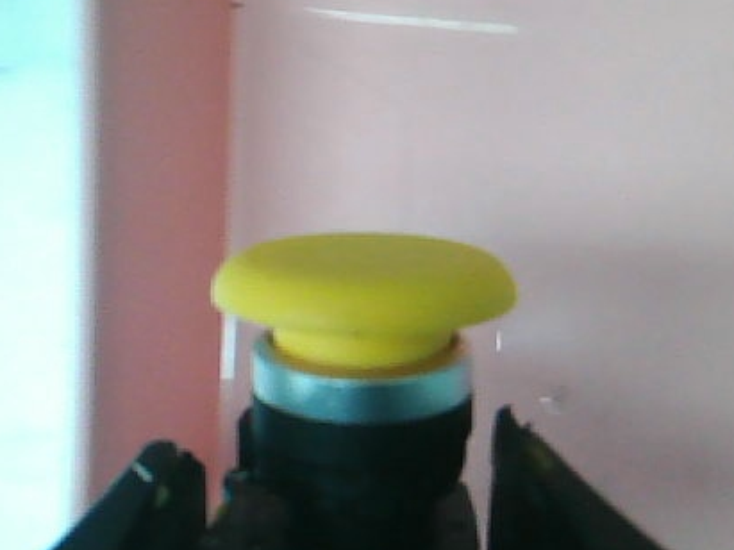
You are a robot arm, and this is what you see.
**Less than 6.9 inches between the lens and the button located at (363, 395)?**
Yes.

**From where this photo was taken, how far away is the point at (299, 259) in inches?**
Approximately 4.3 inches.

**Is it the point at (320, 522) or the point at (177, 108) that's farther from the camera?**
The point at (177, 108).

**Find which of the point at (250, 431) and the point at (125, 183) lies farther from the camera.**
The point at (125, 183).

